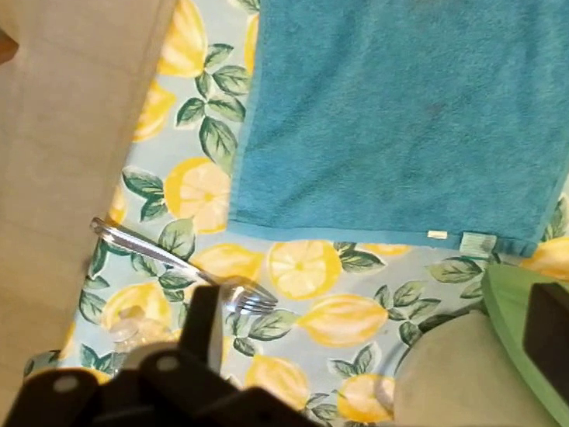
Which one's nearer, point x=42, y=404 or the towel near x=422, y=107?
Point x=42, y=404.

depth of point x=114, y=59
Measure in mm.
1204 millimetres.

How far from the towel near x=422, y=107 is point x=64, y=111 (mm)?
961 millimetres.

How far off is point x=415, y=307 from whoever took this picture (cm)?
60.3 centimetres.

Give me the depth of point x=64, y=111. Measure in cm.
124.6 centimetres.

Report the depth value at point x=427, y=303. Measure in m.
0.601 metres.

